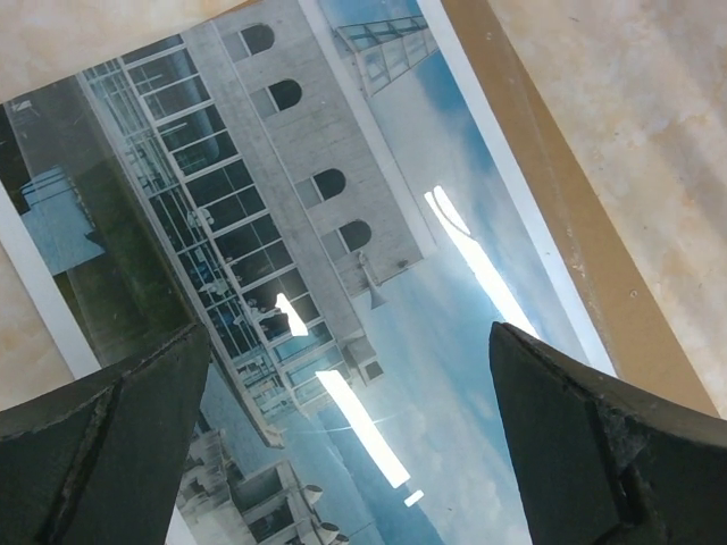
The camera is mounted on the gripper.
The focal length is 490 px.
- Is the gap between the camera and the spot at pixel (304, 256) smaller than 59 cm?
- Yep
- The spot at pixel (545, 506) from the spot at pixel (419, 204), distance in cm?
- 22.5 cm
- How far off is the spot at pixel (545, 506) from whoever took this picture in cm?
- 10.8 cm
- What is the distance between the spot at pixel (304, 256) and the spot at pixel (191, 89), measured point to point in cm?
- 11.9 cm
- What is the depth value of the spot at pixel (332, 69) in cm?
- 30.3 cm
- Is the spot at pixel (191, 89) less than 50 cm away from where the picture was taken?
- Yep
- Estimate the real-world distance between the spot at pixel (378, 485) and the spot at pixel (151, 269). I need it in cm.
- 18.6 cm
